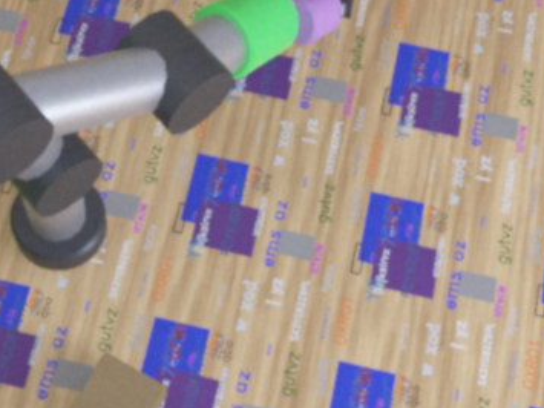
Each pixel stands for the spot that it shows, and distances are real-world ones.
<question>Determine the distance from the spot at pixel <95, 175> to the spot at pixel <88, 161>.</question>
<answer>Just about 3.7 cm.</answer>
<question>What's the straight distance from the spot at pixel <104, 210> over to the spot at pixel <138, 388>?</question>
<answer>It's about 18.2 cm.</answer>
<question>How far back from the lens is the spot at pixel <88, 161>?</question>
<answer>It's roughly 91.9 cm from the lens.</answer>
<question>What's the depth of the spot at pixel <95, 175> in this frame?</question>
<answer>Estimated at 95.4 cm.</answer>
<question>From the camera, how far is the spot at pixel <252, 210>?</question>
<answer>The depth is 112.6 cm.</answer>
<question>What depth does the camera see the spot at pixel <138, 388> at?</question>
<answer>About 100.9 cm.</answer>
<question>If you measured straight from the spot at pixel <252, 210> to the spot at pixel <101, 394> with a ruler, what would you get?</question>
<answer>They're about 24.8 cm apart.</answer>
